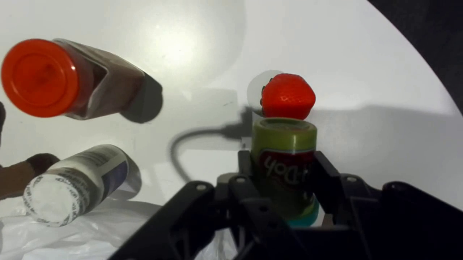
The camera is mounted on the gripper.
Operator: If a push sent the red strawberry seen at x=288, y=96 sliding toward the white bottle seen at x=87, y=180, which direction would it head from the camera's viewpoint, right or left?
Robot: Left
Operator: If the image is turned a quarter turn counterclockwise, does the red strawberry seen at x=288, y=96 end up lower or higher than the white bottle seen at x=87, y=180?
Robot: Higher
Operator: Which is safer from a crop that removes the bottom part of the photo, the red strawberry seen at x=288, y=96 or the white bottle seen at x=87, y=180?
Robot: The red strawberry
